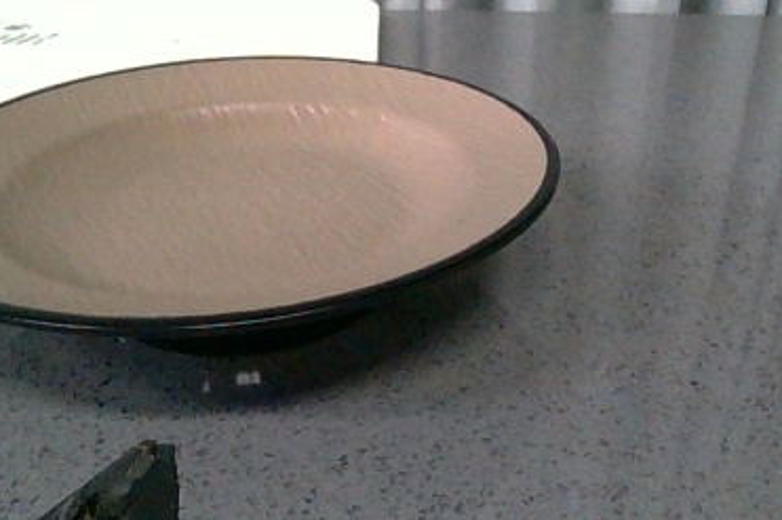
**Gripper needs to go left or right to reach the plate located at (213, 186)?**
That's left.

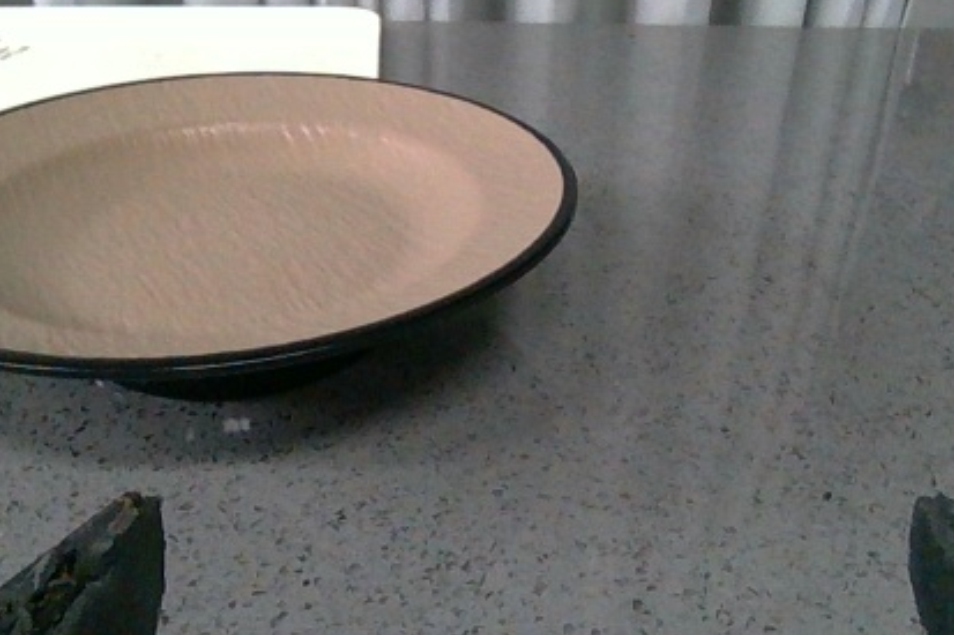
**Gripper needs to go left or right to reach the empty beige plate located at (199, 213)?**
That's left.

